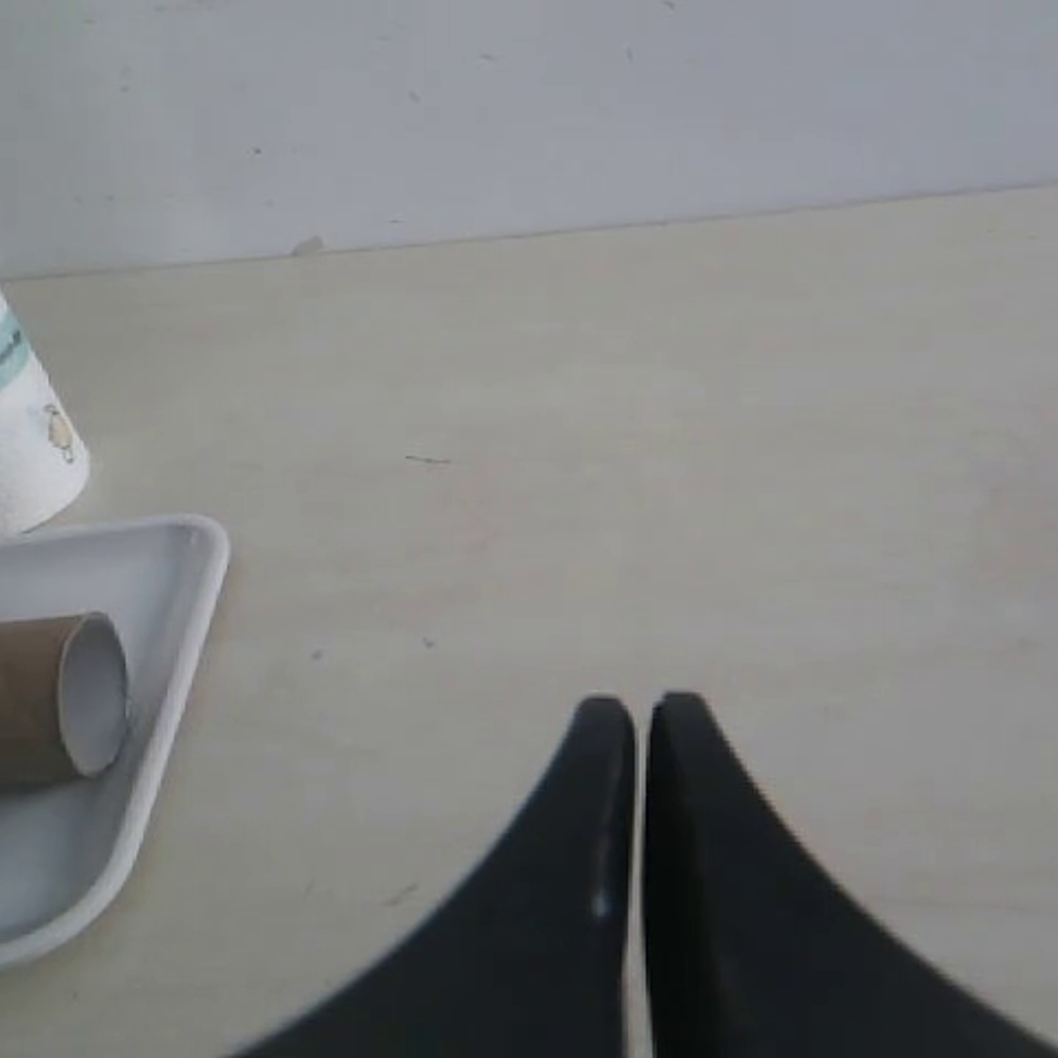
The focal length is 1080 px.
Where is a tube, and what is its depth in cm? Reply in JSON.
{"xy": [34, 702], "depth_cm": 32.0}
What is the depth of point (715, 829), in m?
0.088
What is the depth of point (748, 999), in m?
0.064
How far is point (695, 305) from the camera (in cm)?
56.6
